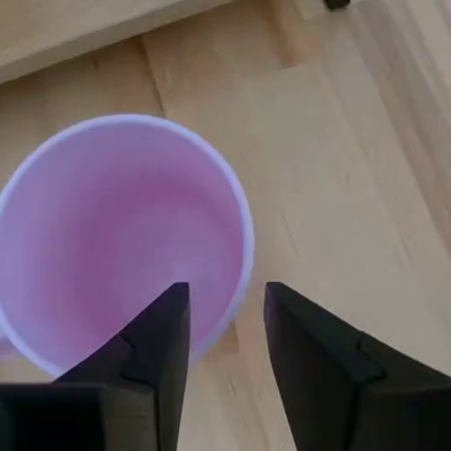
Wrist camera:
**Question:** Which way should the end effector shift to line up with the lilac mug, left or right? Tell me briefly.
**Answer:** Left, no doubt.

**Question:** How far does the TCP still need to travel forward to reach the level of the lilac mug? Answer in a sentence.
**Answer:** It's 88 millimeters.

